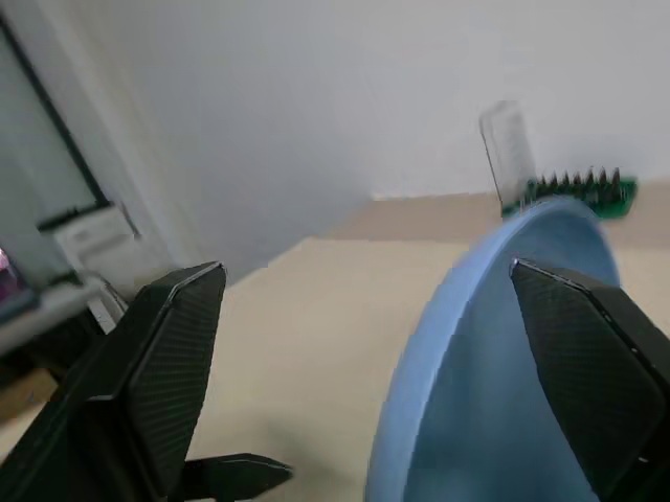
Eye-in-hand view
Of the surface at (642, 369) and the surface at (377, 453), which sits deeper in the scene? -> The surface at (377, 453)
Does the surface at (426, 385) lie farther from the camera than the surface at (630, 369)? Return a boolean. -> True
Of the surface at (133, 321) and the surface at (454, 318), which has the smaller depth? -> The surface at (133, 321)
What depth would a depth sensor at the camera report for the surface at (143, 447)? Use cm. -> Around 5.9 centimeters
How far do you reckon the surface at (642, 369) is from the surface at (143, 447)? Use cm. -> Around 7.3 centimeters
